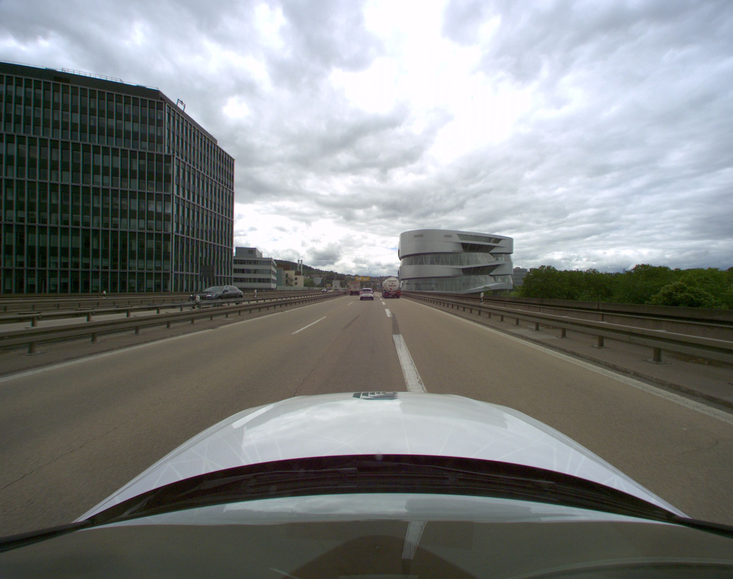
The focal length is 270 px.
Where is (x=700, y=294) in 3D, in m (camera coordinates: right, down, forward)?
(37.00, 0.75, 30.82)

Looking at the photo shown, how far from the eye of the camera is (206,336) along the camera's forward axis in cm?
936

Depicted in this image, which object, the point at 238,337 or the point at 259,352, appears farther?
the point at 238,337

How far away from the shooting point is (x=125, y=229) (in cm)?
5713

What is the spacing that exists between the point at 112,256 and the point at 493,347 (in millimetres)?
75648

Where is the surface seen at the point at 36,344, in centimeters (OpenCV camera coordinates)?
(-775, 129, 634)

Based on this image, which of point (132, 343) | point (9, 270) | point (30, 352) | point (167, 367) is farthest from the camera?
point (9, 270)

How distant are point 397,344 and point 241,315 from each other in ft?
37.5

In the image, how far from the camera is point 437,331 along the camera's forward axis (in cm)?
982

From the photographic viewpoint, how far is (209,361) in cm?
599

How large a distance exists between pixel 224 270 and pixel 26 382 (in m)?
83.2

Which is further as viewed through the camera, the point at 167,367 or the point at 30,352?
the point at 30,352

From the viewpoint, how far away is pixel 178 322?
1174cm

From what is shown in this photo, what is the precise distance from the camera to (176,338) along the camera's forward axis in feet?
29.5

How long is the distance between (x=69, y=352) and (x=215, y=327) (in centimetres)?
505

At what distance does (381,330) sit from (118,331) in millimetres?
8719

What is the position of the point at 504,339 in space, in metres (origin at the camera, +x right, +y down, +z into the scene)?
(3.90, 1.51, 8.05)

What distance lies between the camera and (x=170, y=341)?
27.7ft

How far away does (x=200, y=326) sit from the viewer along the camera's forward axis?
1118cm

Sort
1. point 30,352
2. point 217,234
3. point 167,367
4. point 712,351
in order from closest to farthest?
point 712,351, point 167,367, point 30,352, point 217,234

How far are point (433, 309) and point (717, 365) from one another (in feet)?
50.9

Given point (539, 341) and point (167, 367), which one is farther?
point (539, 341)

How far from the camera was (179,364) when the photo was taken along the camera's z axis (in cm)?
575
